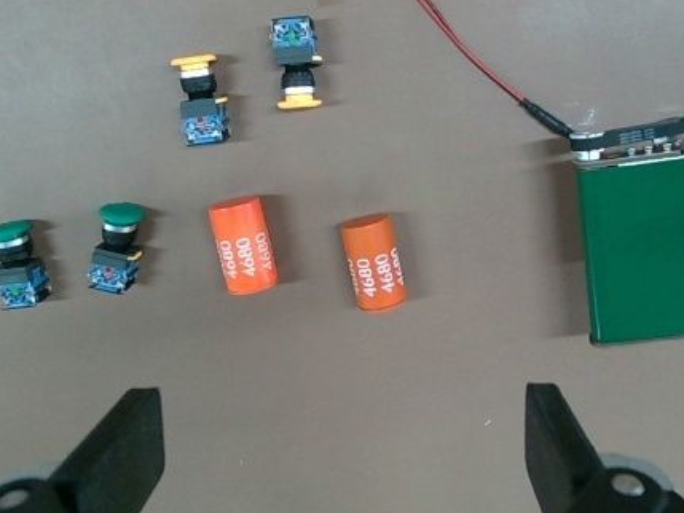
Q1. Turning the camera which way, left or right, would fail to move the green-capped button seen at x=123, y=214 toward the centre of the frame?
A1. right

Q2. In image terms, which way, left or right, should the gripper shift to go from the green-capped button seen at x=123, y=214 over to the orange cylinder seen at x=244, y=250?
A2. right

